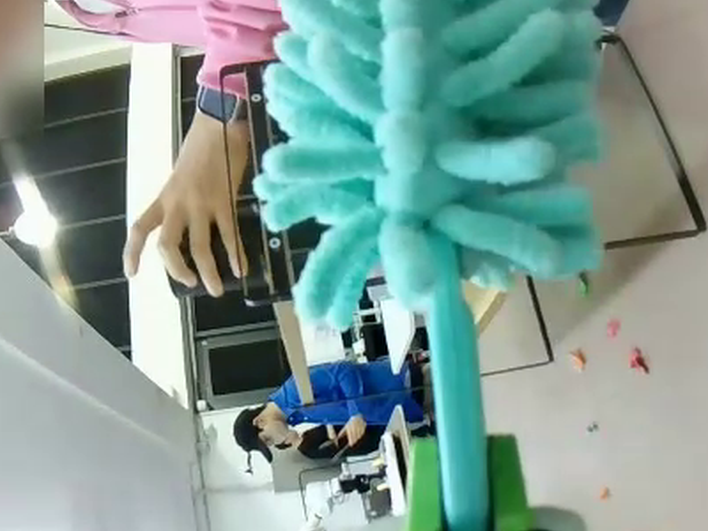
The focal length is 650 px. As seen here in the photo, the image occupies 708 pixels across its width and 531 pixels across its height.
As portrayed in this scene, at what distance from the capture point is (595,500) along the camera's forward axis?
720 mm

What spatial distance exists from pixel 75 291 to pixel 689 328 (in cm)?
711.2

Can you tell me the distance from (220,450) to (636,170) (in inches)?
255.13

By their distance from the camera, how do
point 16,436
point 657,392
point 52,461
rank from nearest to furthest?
1. point 657,392
2. point 16,436
3. point 52,461

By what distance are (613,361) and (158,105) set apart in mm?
7549

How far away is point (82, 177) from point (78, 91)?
1184 millimetres

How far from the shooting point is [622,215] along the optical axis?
59.0cm

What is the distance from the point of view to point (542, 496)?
912 mm

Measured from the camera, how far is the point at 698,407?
1.619ft

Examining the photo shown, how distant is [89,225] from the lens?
22.940 feet

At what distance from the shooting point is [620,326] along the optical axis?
61.9 cm

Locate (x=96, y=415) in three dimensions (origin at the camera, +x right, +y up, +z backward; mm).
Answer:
(-1687, -954, -3899)

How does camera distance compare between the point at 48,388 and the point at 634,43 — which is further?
the point at 48,388

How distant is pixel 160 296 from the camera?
683.5 centimetres

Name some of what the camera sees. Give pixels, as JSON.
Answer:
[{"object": "teal fluffy duster", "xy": [429, 69]}]

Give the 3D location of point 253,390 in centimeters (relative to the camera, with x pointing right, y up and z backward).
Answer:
(-108.0, -132.9, -676.3)

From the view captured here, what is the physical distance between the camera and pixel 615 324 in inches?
24.76
